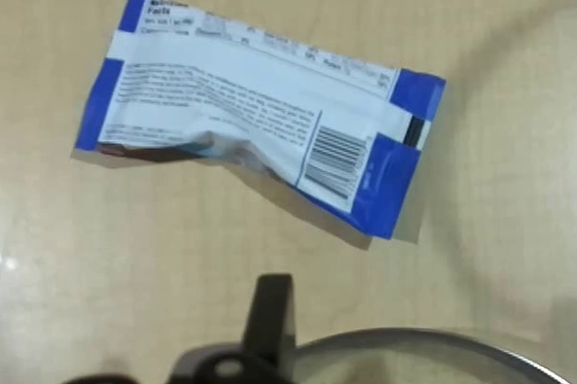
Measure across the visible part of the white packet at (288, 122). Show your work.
True size ~ 13.8 cm
Edges: (101, 66), (418, 161)
Apparent size = sqrt((418 - 101)**2 + (161 - 66)**2) = 331 px
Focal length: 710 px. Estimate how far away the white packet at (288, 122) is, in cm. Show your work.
Depth = focal length * true size / apparent size = 710 * 13.8 / 331 = 29.6 cm
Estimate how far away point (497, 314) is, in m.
0.290
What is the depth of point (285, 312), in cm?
13.7
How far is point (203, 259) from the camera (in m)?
0.297
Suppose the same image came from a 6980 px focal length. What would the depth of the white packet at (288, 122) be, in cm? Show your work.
Depth = focal length * true size / apparent size = 6980 * 13.8 / 331 = 291.0 cm
